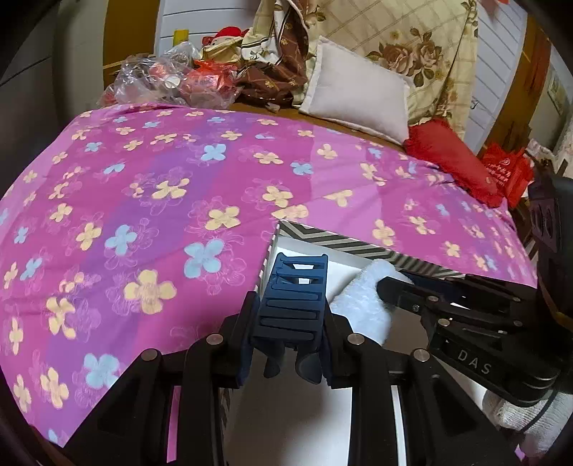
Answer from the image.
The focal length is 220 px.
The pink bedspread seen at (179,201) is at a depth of 23 cm.
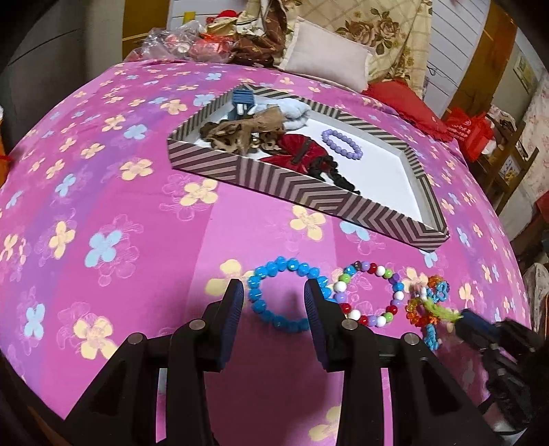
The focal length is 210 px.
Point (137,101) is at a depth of 30 cm.
